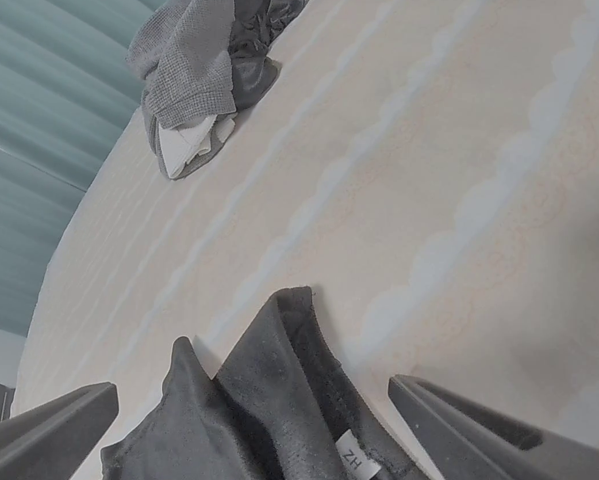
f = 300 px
[request] Find the distance between the surface at column 289, row 115 and the camera. (Unit: m)
[reply] 0.231 m
[request] the camera and the surface at column 36, row 107 more than 0.6 m apart? True or false?
[reply] true
[request] Quick one: depth of the surface at column 403, row 33 (m)?
[reply] 0.182 m
[request] What's the range from the camera to the surface at column 257, row 280 (m)?
[reply] 0.178 m
[request] Is the surface at column 100, row 258 more remote from the camera than the surface at column 72, row 279? True or false?
[reply] false
[request] From this vantage point, how far off is the surface at column 0, row 296 (m)?
[reply] 1.445 m
